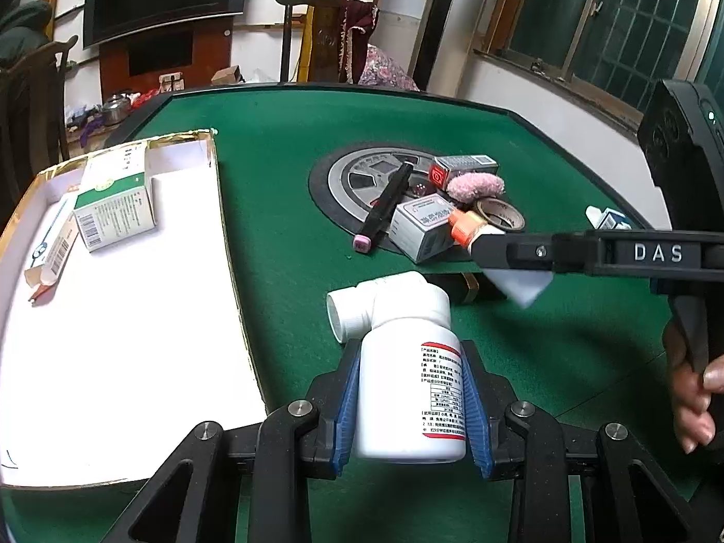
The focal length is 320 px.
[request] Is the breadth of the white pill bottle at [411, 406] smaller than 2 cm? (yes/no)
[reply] no
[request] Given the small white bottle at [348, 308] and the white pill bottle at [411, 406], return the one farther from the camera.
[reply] small white bottle
